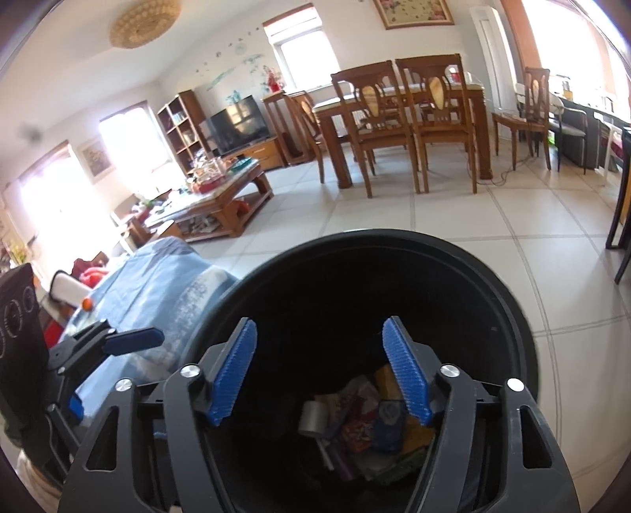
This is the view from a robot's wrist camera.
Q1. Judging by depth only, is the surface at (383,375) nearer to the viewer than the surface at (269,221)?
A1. yep

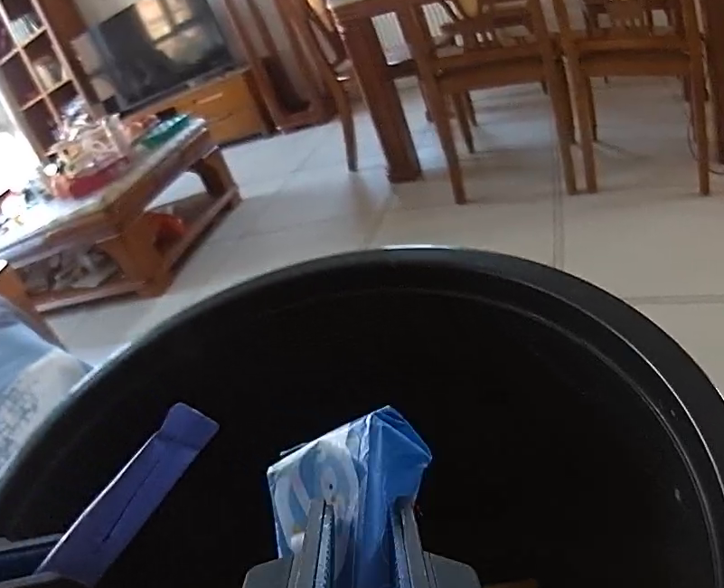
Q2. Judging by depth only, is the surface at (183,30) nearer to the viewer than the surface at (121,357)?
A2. nope

